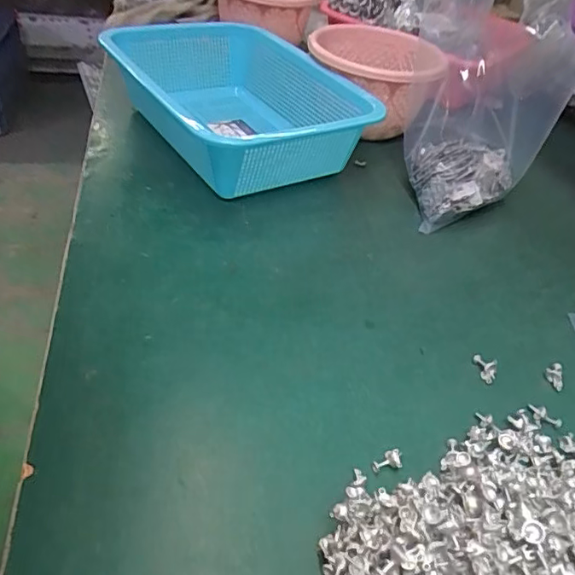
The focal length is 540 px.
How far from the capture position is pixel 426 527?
235 millimetres

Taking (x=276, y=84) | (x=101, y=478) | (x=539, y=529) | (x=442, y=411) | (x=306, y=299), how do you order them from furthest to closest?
(x=276, y=84), (x=306, y=299), (x=442, y=411), (x=101, y=478), (x=539, y=529)

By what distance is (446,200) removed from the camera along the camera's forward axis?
46.7cm

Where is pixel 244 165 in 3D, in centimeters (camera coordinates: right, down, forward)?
(-3.4, -9.7, 42.9)

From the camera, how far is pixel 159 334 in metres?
0.347

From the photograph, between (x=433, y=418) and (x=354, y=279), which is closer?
(x=433, y=418)

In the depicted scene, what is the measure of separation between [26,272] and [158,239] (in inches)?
39.28

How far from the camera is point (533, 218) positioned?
1.677ft

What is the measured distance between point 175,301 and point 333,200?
19.2cm

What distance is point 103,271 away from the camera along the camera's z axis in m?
0.381

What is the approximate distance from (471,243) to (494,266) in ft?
0.109

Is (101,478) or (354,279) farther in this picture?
(354,279)

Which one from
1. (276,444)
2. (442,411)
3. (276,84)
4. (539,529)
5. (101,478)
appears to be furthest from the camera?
(276,84)

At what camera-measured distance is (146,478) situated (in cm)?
27.8

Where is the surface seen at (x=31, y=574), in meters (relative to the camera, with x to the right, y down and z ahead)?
(-0.113, 0.127, 0.237)

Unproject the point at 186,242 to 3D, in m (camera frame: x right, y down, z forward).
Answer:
(-0.078, -0.035, 0.415)

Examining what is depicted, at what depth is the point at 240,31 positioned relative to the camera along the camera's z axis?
53.5 centimetres

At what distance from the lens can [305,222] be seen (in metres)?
0.462

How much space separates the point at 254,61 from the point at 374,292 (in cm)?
29.3

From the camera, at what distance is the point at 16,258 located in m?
1.303

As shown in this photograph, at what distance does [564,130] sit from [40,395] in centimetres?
66.1

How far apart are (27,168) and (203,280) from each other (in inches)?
51.50
